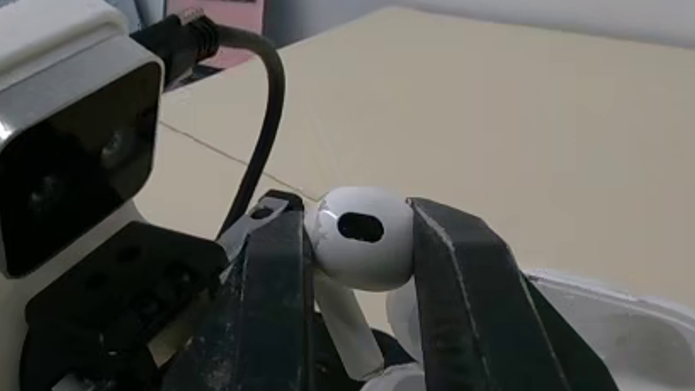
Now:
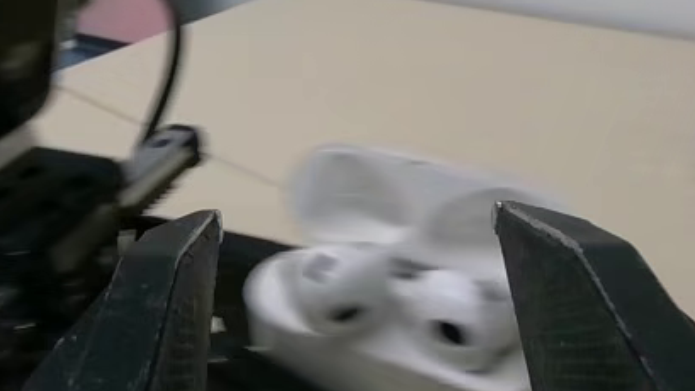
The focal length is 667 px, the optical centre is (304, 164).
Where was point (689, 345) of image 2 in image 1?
on the gripper
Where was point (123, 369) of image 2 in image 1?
on the gripper
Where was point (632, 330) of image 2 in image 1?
on the gripper
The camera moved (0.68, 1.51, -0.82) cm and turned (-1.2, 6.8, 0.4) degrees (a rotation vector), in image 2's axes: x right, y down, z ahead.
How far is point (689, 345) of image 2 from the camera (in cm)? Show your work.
In image 1: it moves with the camera, so can't triangulate
Estimated depth ≈ 6.4 cm
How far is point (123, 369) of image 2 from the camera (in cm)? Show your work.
In image 1: it moves with the camera, so can't triangulate
Estimated depth ≈ 6.4 cm
